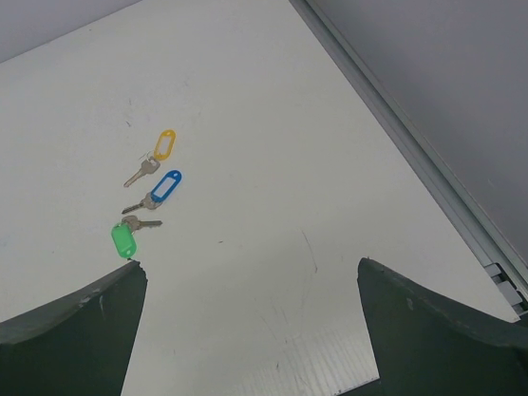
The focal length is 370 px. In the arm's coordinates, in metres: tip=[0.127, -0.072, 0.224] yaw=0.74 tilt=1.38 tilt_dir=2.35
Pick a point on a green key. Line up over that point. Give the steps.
Green key: at (122, 237)
Where the gripper would land: (301, 353)
Gap right in the picture ≈ -0.198 m
Gap up in the picture ≈ 0.135 m
Picture right, in the arm's axes = (cos(yaw), sin(yaw)) = (cos(0.74), sin(0.74)) = (0.738, 0.674)
Picture up, in the arm's axes = (-sin(yaw), cos(yaw)) = (-0.674, 0.738)
Move = gap right * picture right + gap up * picture up = -0.198 * (0.738, 0.674) + 0.135 * (-0.674, 0.738) = (-0.237, -0.034) m
Target = tip + move = (0.127, -0.072) + (-0.237, -0.034) = (-0.110, -0.106) m
Distance to move = sqrt((-0.237)^2 + (-0.034)^2) = 0.239 m
Lined up before the move (within 0.02 m)? 0.239 >= 0.02, so no
